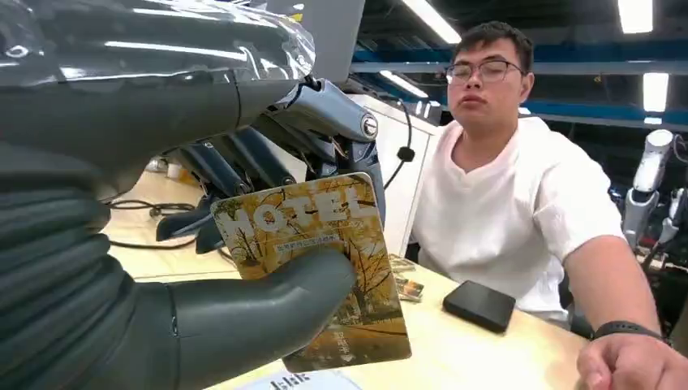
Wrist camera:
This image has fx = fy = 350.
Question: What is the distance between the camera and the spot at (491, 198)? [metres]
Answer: Estimated at 0.654 m.

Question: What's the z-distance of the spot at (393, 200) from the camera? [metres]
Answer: Depth: 0.599 m.

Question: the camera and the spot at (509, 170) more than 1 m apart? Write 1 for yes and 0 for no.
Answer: 0

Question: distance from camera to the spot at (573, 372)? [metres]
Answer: The depth is 0.350 m.

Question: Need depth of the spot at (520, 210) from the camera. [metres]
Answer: The camera is 0.626 m from the spot at (520, 210).

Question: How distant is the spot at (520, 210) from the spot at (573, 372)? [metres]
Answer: ~0.327 m

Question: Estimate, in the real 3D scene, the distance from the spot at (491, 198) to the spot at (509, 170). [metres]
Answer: It's about 0.061 m.

